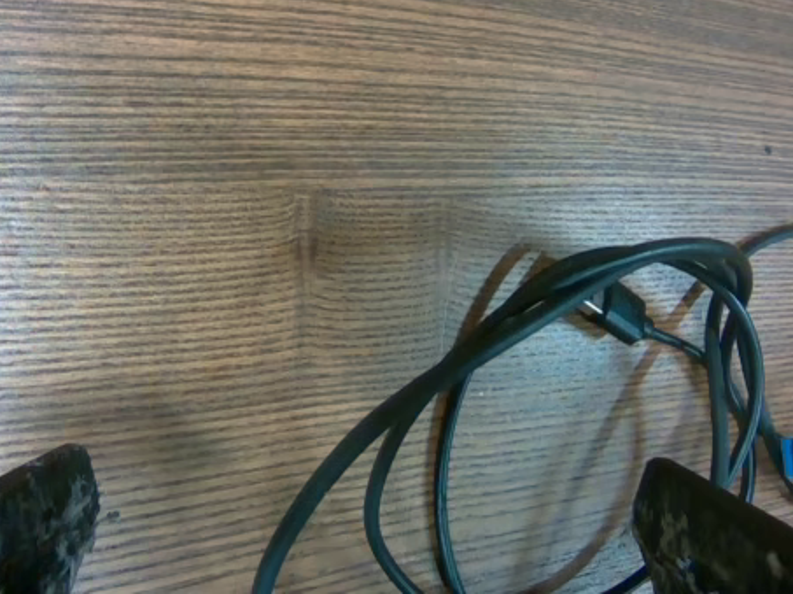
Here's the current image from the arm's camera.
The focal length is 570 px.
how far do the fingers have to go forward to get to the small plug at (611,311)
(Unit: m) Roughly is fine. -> 0.07
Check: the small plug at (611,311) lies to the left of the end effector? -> no
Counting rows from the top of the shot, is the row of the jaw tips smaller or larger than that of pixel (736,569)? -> smaller
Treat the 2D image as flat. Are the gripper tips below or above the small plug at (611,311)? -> below
